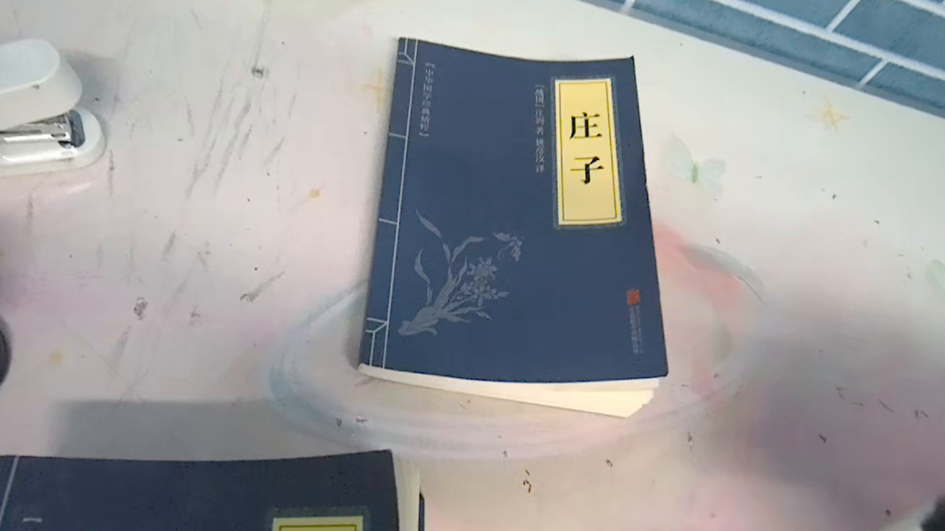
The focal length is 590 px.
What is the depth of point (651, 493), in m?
0.271
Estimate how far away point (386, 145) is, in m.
0.302
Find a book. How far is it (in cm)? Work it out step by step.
Position in the image: (514, 271)
Edge pixels: (379, 206), (652, 241)
Size in the image = sqrt((652 - 379)^2 + (241 - 206)^2) = 275 px
True size ≈ 12.8 cm
Distance = focal length * true size / size in the image = 590 * 12.8 / 275 = 27.5 cm
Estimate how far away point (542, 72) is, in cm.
32.3
